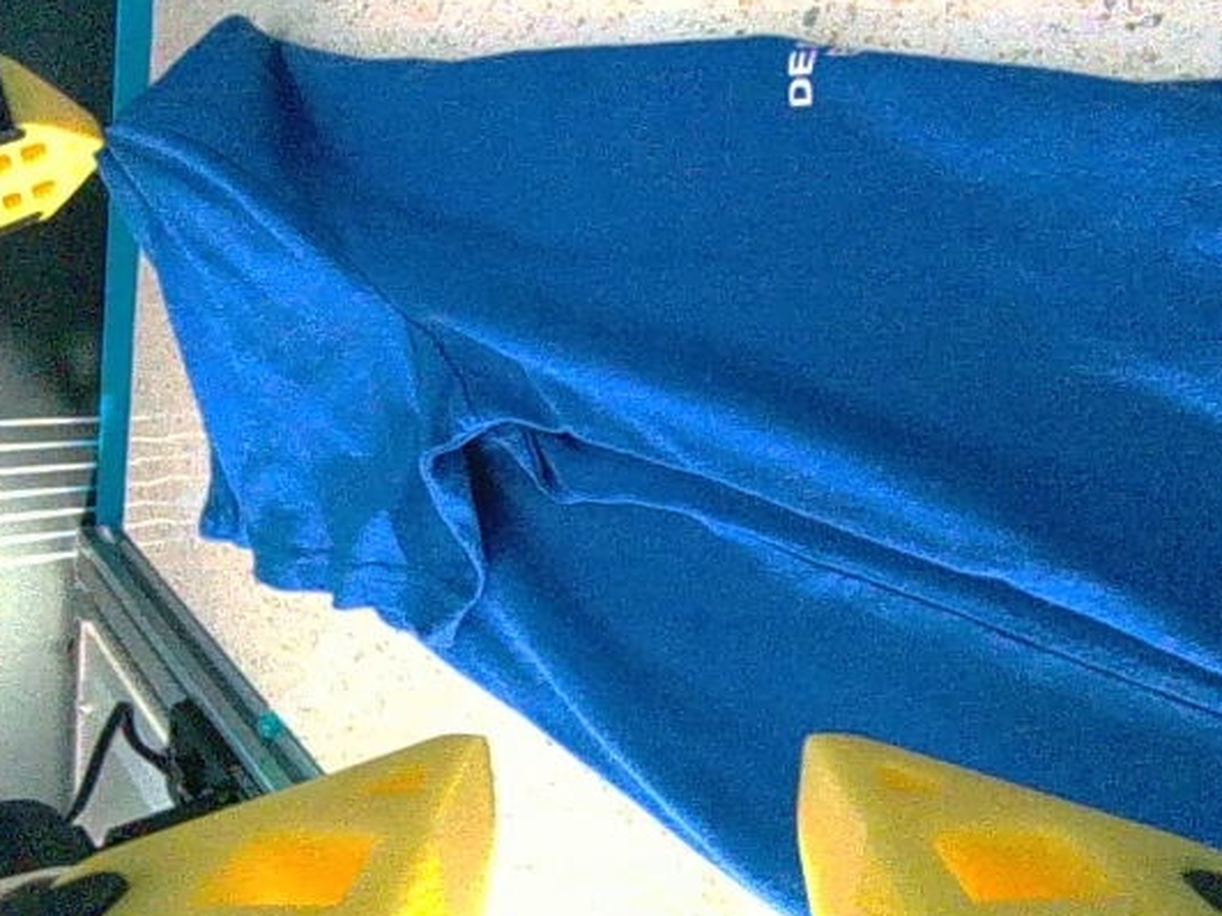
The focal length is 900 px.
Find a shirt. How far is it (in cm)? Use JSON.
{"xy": [859, 387], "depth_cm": 21.7}
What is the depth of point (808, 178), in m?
0.224
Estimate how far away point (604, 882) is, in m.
0.304
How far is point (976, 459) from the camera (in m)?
0.199
